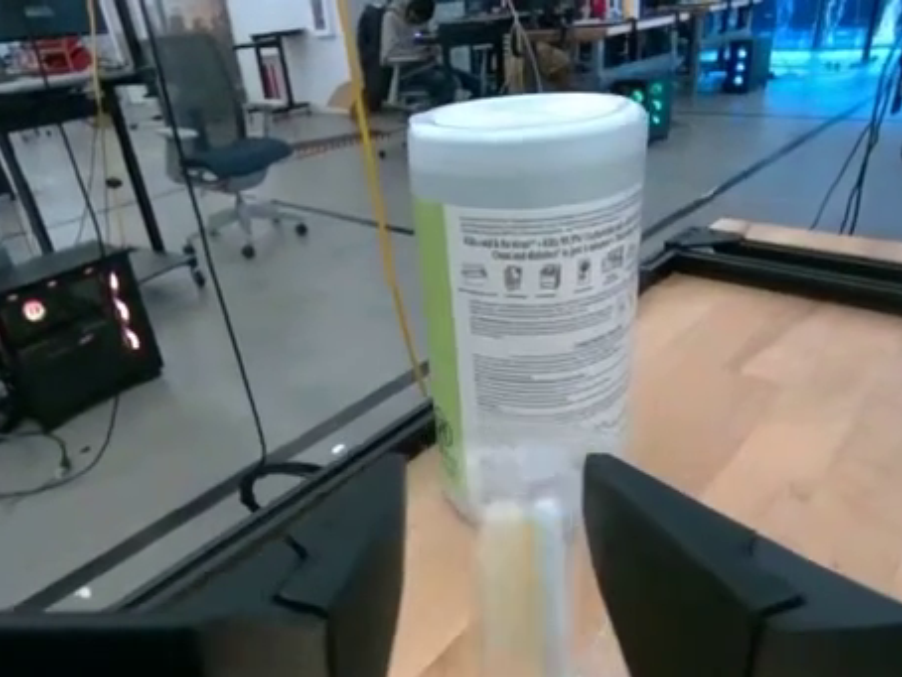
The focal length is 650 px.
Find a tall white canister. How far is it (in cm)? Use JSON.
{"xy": [527, 159], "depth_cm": 24.9}
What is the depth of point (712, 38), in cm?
495.7
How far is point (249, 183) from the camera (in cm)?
353.7
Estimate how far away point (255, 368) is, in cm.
236.7
